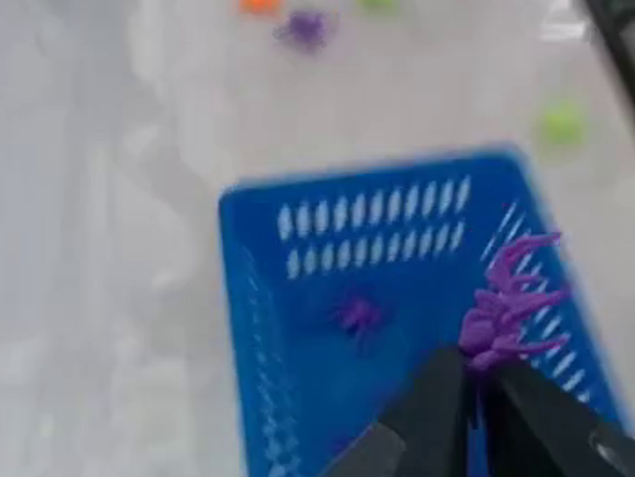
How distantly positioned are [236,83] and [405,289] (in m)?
0.149

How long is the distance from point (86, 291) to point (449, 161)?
6.39 inches

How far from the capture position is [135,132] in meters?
0.322

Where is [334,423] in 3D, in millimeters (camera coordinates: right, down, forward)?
(7, 71, 227)

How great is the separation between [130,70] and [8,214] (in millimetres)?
101

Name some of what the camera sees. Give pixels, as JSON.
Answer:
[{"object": "purple trinket", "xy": [511, 302]}]

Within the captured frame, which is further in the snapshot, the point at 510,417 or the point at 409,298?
the point at 409,298

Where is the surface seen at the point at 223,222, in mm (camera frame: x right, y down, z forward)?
(-31, -5, 209)

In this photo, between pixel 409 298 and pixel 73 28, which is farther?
pixel 73 28

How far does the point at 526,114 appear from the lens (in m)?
0.323

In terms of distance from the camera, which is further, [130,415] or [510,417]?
[130,415]

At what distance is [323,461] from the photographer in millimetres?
219

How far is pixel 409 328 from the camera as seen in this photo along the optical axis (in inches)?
9.90

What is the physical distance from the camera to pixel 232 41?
34.8 cm

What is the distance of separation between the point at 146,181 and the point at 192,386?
0.362 feet

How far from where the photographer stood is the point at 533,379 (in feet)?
0.279

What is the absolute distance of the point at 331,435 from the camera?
22.4 centimetres

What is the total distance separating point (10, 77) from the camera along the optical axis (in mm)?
341
